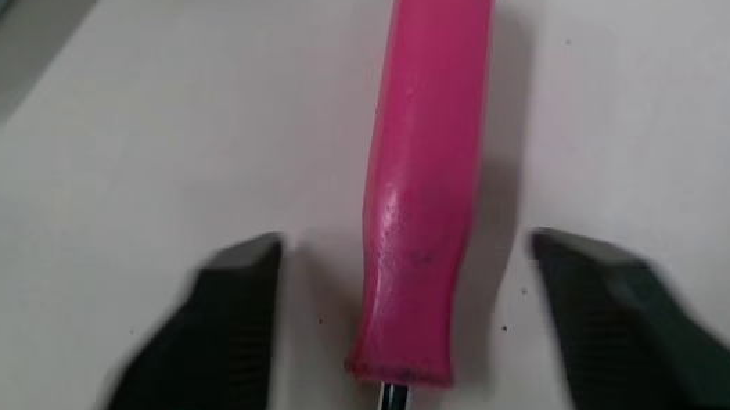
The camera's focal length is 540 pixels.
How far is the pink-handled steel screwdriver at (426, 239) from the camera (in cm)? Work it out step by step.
True span ≈ 1.7 cm
Edge pixels: (364, 233), (464, 243)
Apparent span = √((464 − 364)² + (243 − 233)²) = 100 px
Depth = focal length × true span ÷ apparent span = 540 × 1.7 ÷ 100 = 9.2 cm
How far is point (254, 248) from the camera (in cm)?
9.8
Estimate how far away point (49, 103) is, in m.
0.114
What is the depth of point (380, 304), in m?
0.088
